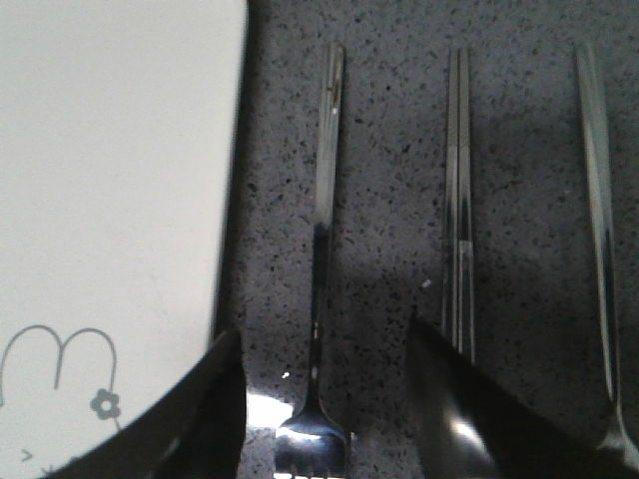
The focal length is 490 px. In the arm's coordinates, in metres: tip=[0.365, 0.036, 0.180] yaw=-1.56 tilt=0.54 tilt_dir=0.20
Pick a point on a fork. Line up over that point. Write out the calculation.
Fork: pixel (312, 443)
Spot straight below the gripper: (348, 345)
Offset right in the image: about -0.012 m
Offset up in the image: about -0.031 m
Image right, in the arm's axes = (cos(yaw), sin(yaw)) = (cos(-1.56), sin(-1.56)) = (0.011, -1.000)
Image up, in the arm's axes = (-sin(yaw), cos(yaw)) = (1.000, 0.011)
Move = offset right * image right + offset up * image up = -0.012 * (0.011, -1.000) + (-0.031) * (1.000, 0.011) = (-0.031, 0.012) m
Target = tip + move = (0.365, 0.036) + (-0.031, 0.012) = (0.334, 0.048) m
Length of the move = sqrt((-0.031)^2 + 0.012^2) = 0.033 m
Lined up already (within 0.02 m)? 0.033 >= 0.02, so no
